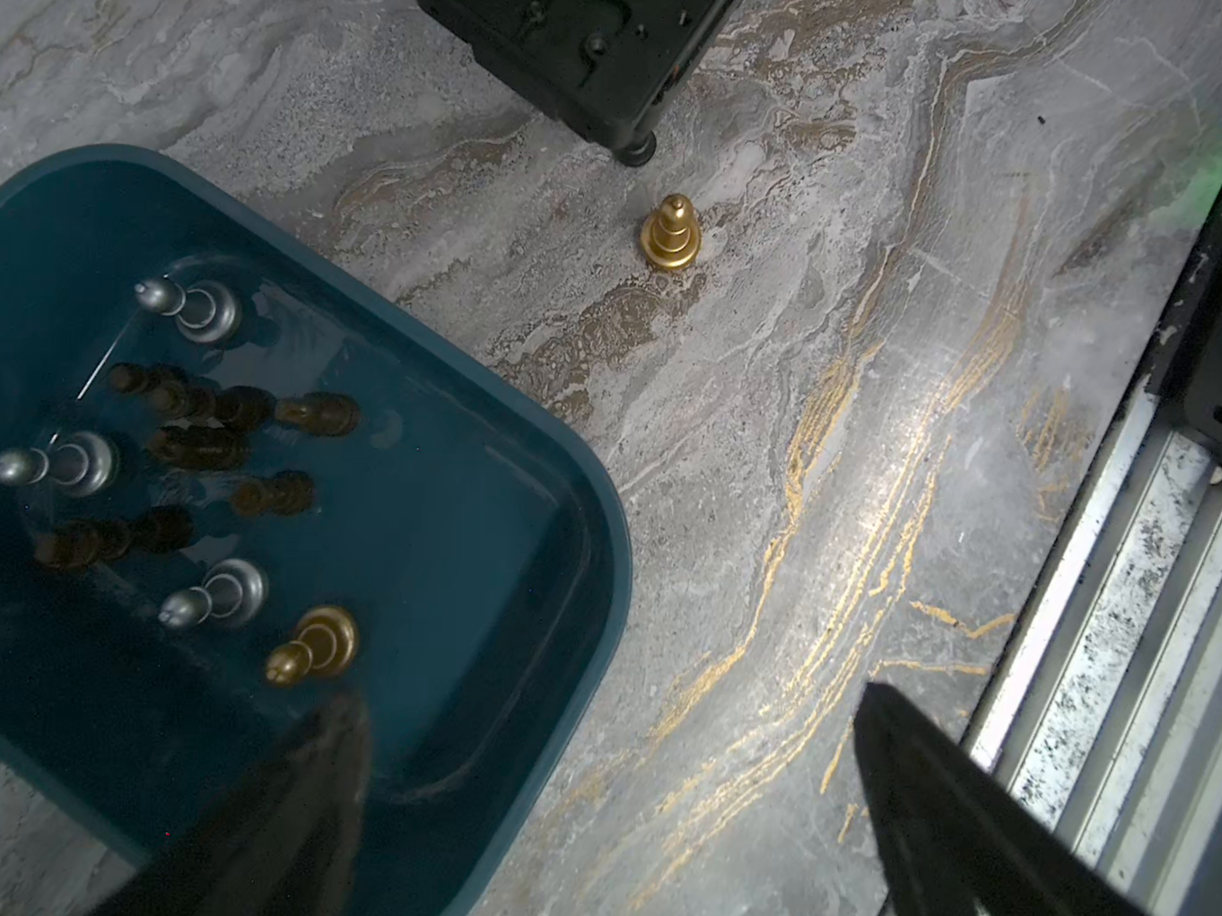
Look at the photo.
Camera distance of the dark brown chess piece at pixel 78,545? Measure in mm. 196 mm
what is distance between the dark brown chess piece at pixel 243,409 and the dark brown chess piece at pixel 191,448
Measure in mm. 23 mm
